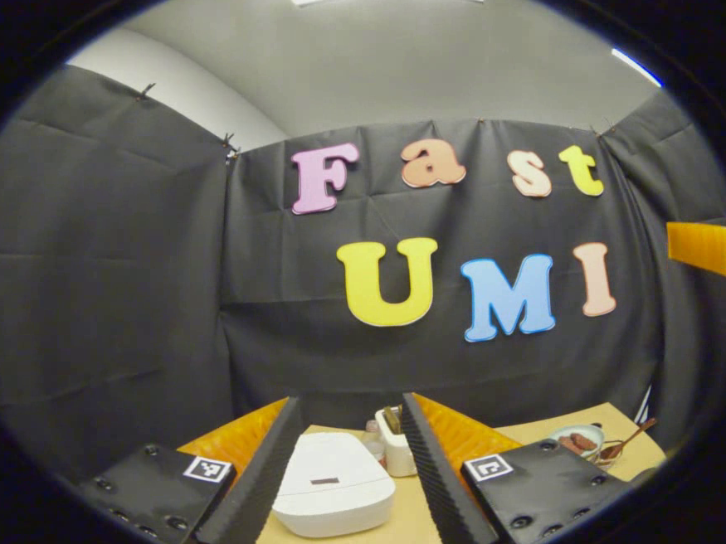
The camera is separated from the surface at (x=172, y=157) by 86.2 cm.
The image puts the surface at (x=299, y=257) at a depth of 109.7 cm.
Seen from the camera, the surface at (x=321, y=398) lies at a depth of 99.2 cm.
